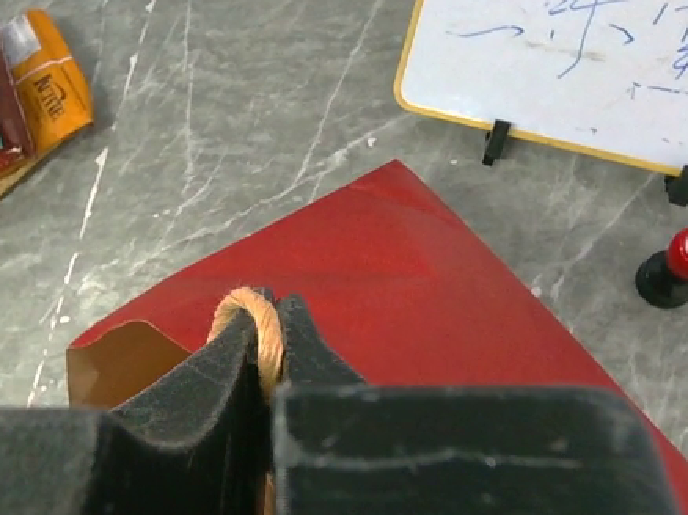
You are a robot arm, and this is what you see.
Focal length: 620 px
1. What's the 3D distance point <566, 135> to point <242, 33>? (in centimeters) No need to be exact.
34 centimeters
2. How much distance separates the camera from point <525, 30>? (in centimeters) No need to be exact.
51 centimeters
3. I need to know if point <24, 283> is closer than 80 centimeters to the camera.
yes
